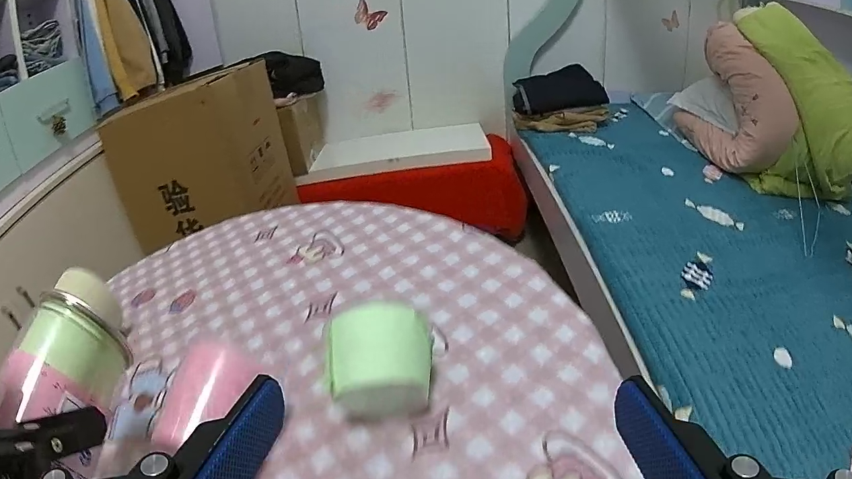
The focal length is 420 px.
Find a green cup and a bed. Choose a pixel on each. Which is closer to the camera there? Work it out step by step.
Green cup: pixel (379, 358), depth: about 20.1 cm
Bed: pixel (783, 297), depth: about 61.7 cm
Depths: 20.1 < 61.7
Closer: green cup
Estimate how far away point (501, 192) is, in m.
1.388
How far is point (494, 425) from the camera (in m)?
0.216
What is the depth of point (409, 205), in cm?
137.7
